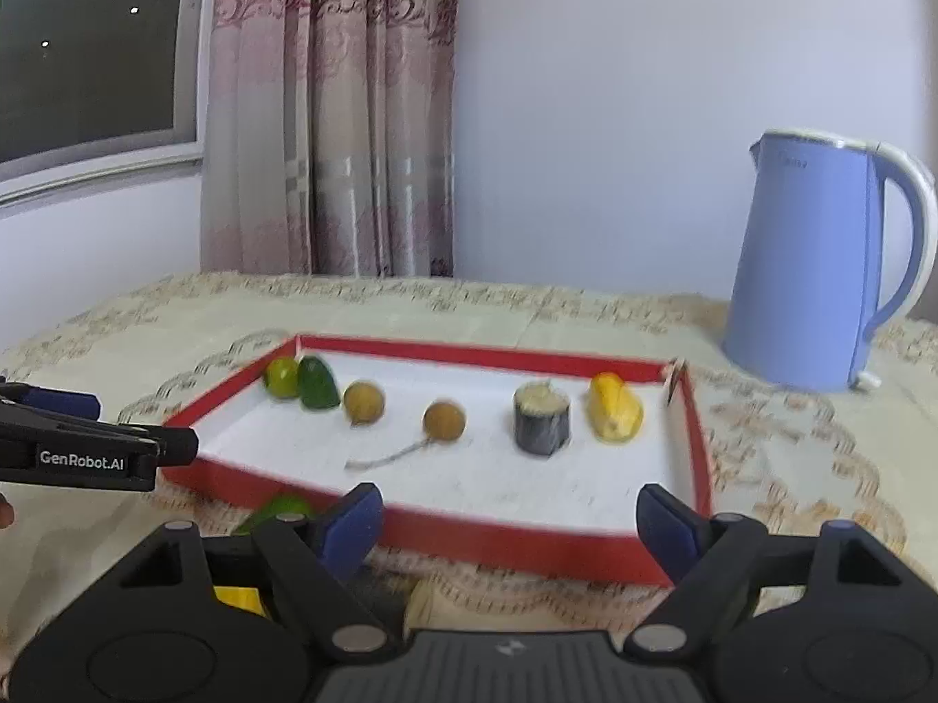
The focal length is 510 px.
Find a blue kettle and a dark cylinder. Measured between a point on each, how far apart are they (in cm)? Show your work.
Blue kettle: pixel (813, 260), depth ≈ 38.7 cm
Dark cylinder: pixel (543, 421), depth ≈ 31.0 cm
Offset across the image ≈ 27.7 cm
Depth offset = 38.7 - 31.0 = 7.7 cm
Total distance = √(offset across the image² + depth offset²) = √(27.7² + 7.7²) = 28.8 cm
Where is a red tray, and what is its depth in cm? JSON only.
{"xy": [525, 547], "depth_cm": 21.6}
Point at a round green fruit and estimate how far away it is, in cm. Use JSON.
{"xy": [280, 378], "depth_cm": 36.6}
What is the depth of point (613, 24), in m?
1.04
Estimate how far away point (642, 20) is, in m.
1.00
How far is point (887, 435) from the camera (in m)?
0.33
